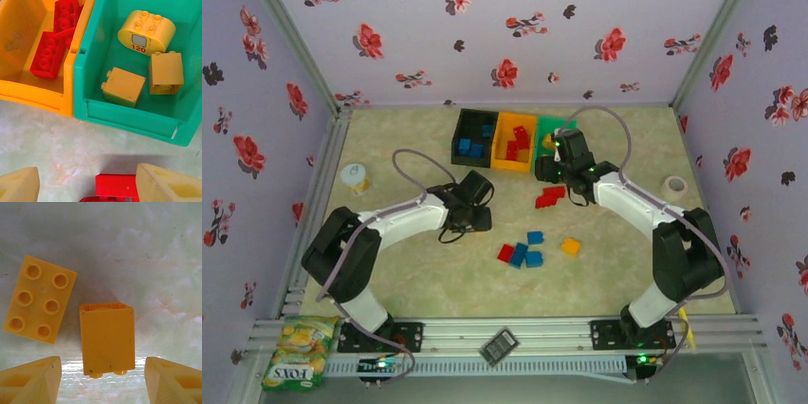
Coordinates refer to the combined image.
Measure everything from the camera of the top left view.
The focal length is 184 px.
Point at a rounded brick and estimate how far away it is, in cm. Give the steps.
Position in the image: (146, 33)
Opposite edges: (124, 23), (169, 42)
Apparent span = sqrt((169 - 124)^2 + (42 - 23)^2) = 49 px
True span: about 5.9 cm
Distance = focal length * true span / apparent span = 184 * 5.9 / 49 = 22.2 cm
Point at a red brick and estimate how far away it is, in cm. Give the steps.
Position in the image: (115, 183)
Opposite edges: (117, 196), (117, 174)
Apparent span = 196 - 174 = 22 px
True span: about 2.1 cm
Distance = focal length * true span / apparent span = 184 * 2.1 / 22 = 17.6 cm
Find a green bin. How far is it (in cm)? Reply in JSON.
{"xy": [129, 118], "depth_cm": 18.6}
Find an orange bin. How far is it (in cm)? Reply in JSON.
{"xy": [26, 89], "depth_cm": 21.8}
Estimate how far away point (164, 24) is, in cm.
21.0
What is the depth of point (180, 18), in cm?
23.2
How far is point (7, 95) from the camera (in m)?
0.233
